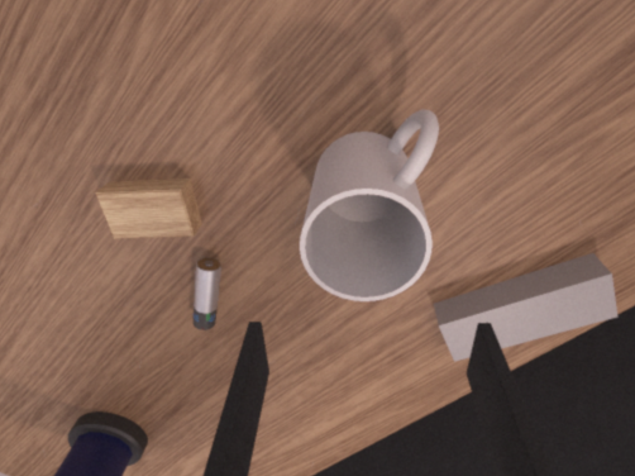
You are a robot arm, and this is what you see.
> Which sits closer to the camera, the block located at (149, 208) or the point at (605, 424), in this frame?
the block located at (149, 208)
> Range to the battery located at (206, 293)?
362 millimeters
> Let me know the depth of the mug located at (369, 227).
324 millimeters
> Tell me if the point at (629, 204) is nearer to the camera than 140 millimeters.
no
